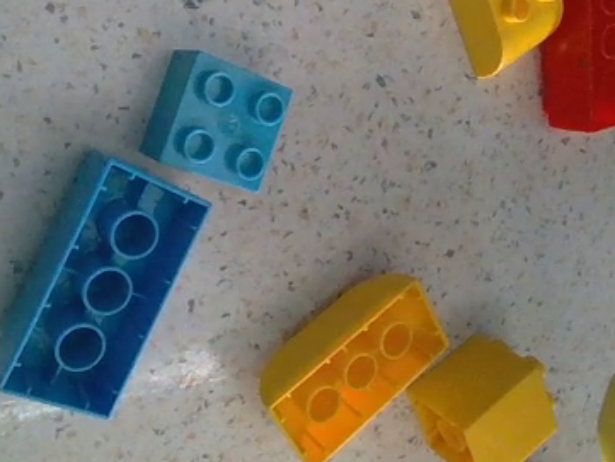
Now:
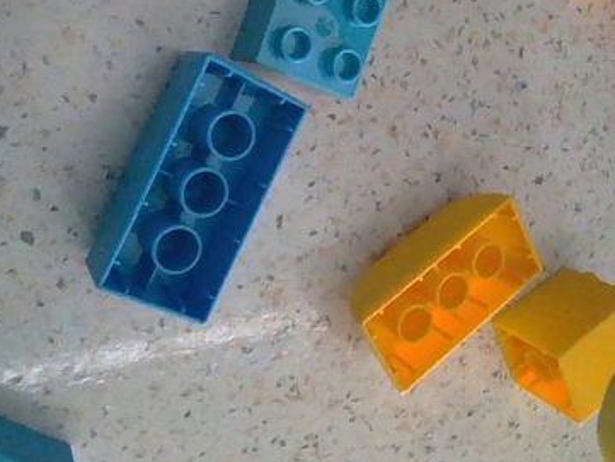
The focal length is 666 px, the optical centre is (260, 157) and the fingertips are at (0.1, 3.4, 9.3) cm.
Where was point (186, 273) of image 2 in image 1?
[90, 370]
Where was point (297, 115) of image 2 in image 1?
[201, 212]
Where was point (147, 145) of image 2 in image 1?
[54, 242]
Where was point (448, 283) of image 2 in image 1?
[356, 363]
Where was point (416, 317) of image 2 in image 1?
[325, 398]
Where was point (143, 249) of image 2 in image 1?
[50, 344]
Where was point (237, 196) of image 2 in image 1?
[143, 291]
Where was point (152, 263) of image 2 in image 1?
[55, 362]
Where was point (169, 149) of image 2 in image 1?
[72, 250]
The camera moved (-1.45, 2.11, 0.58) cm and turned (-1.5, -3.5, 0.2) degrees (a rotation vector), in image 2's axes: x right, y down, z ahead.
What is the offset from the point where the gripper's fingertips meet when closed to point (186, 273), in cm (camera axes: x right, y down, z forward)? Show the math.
Match in image 1: (90, 370)
Lens distortion: small
Without the rotation = (90, 370) rotated by (1.5, 3.5, -0.2) degrees = (135, 349)
Disparity in y = 349 − 273 = 76 px
Pixels from centre = 349 − 157 = 192 px
Depth = (focal length × move down − pixels from centre × move ahead) ÷ disparity = (666 × 2.11 − 192 × 0.58) ÷ 76 = (1405.26 − 111.36) ÷ 76 = 1293.9 ÷ 76 = 17.0 cm
Right of the camera = (x − centre x) × depth ÷ focal length = (186 − 260) × 17.0 ÷ 666 = -1.9 cm
Down from the camera = (y − centre y) × depth ÷ focal length = (273 − 157) × 17.0 ÷ 666 = 3.0 cm
Offset = (right, down, depth) − fingertips = (-1.9, 3.0, 17.0) − (0.1, 3.4, 9.3) = (-2.0, -0.4, 7.7) cm
If I closed now, would that point be between the fingertips? no
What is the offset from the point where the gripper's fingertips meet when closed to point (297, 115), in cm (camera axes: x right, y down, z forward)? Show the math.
Match in image 1: (201, 212)
Lens distortion: small
Without the rotation = (201, 212) rotated by (1.5, 3.5, -0.2) degrees = (242, 194)
Disparity in y = 194 − 115 = 79 px
Pixels from centre = 194 − 157 = 37 px
Depth = (focal length × move down − pixels from centre × move ahead) ÷ disparity = (666 × 2.11 − 37 × 0.58) ÷ 79 = (1405.26 − 21.46) ÷ 79 = 1383.8 ÷ 79 = 17.5 cm
Right of the camera = (x − centre x) × depth ÷ focal length = (297 − 260) × 17.5 ÷ 666 = 1.0 cm
Down from the camera = (y − centre y) × depth ÷ focal length = (115 − 157) × 17.5 ÷ 666 = -1.1 cm
Offset = (right, down, depth) − fingertips = (1.0, -1.1, 17.5) − (0.1, 3.4, 9.3) = (0.9, -4.5, 8.2) cm
If I closed now, would that point be between the fingertips? no
